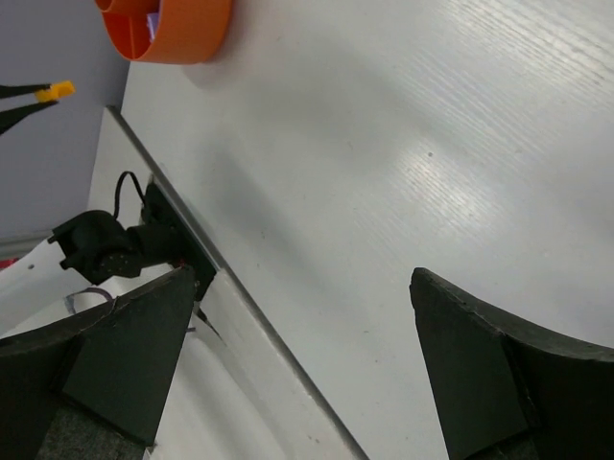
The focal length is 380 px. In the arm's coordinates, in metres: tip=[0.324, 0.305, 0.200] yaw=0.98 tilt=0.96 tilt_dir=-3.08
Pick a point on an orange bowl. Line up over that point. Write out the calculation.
Orange bowl: at (193, 26)
Going straight down, the gripper lands at: (470, 221)
Error right in the picture ~ -0.267 m
Error up in the picture ~ 0.183 m
Picture right, in the arm's axes = (cos(yaw), sin(yaw)) = (cos(0.98), sin(0.98)) = (0.557, 0.830)
Picture up, in the arm's axes = (-sin(yaw), cos(yaw)) = (-0.830, 0.557)
Move = error right * picture right + error up * picture up = -0.267 * (0.557, 0.830) + 0.183 * (-0.830, 0.557) = (-0.301, -0.120) m
New position = tip + move = (0.324, 0.305) + (-0.301, -0.120) = (0.023, 0.185) m
Distance to move = sqrt((-0.301)**2 + (-0.120)**2) = 0.324 m
Lined up before the move (within 0.02 m)? 0.324 >= 0.02, so no
